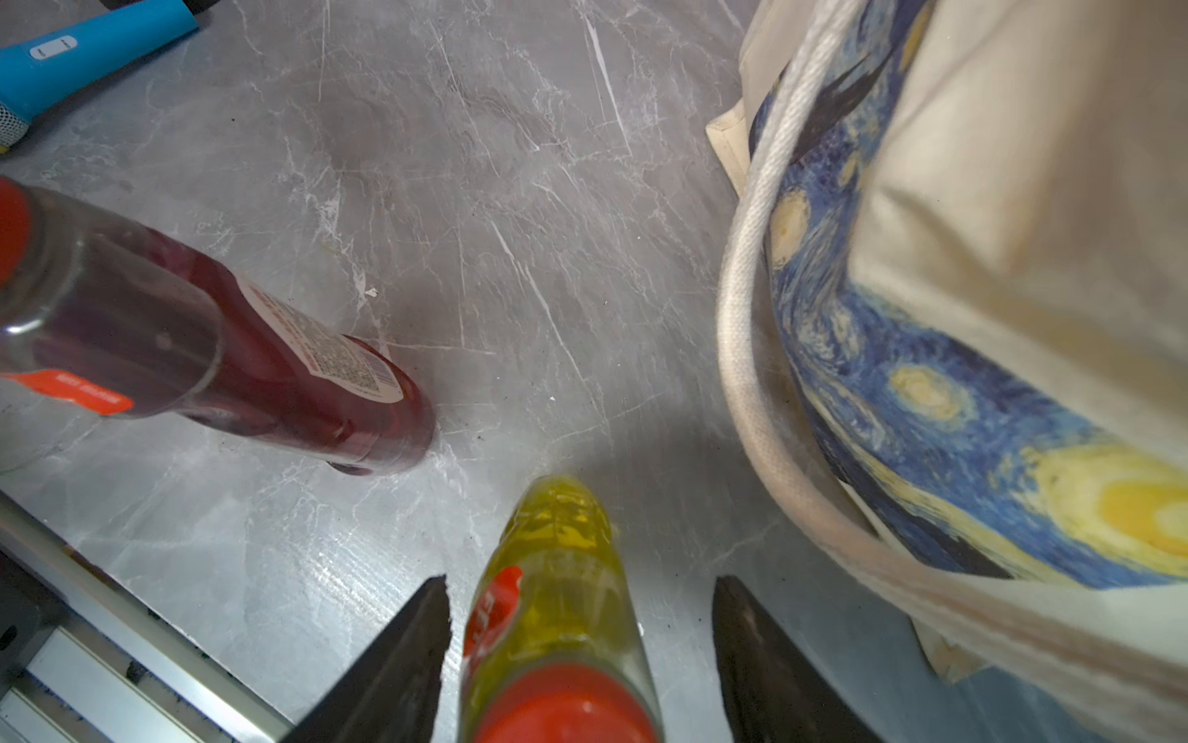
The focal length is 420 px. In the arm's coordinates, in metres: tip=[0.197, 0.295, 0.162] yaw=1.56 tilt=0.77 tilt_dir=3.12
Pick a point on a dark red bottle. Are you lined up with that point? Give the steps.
Dark red bottle: pixel (142, 331)
Where the gripper would land if it went straight down: (578, 544)
Gap right in the image ~ -0.105 m
Gap up in the image ~ 0.054 m
Image right, in the arm's axes = (cos(yaw), sin(yaw)) = (cos(1.56), sin(1.56)) = (0.011, 1.000)
Image up, in the arm's axes = (-sin(yaw), cos(yaw)) = (-1.000, 0.011)
Move = gap right * image right + gap up * image up = -0.105 * (0.011, 1.000) + 0.054 * (-1.000, 0.011) = (-0.055, -0.104) m
Goal = tip + move = (0.197, 0.295) + (-0.055, -0.104) = (0.142, 0.191) m
Distance to move = sqrt((-0.055)**2 + (-0.104)**2) = 0.118 m
Lined up (within 0.02 m)? 0.118 >= 0.02, so no
